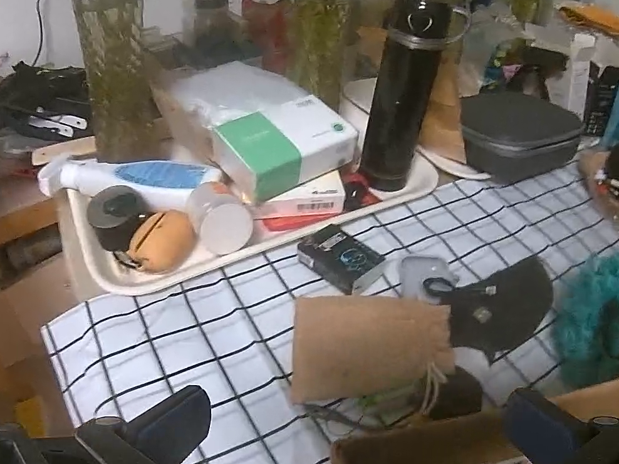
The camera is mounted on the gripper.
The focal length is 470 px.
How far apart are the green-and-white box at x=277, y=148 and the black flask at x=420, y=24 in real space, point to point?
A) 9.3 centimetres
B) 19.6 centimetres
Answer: B
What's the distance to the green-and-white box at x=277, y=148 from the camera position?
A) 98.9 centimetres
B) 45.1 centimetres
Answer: B
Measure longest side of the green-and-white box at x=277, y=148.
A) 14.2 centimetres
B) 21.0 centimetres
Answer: A
